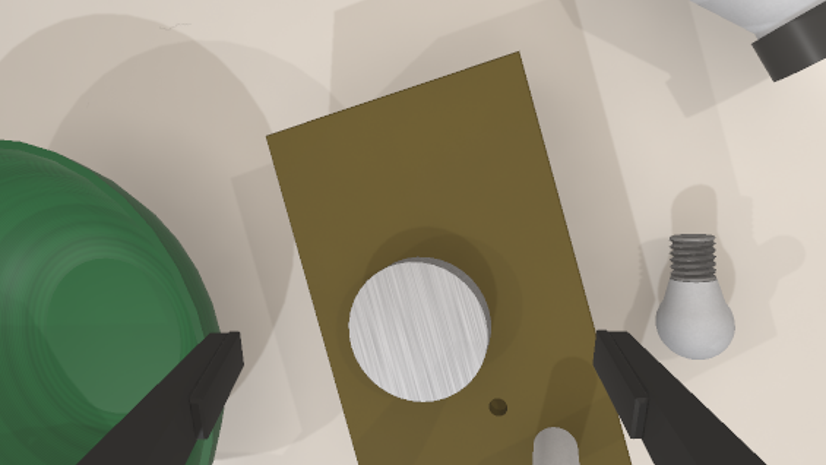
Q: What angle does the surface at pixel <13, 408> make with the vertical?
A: 47°
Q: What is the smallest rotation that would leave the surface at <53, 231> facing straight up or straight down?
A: 38°
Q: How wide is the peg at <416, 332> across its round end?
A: 4.0 centimeters
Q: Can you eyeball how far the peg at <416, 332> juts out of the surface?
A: 0.9 centimeters
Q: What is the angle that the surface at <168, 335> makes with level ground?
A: 0°
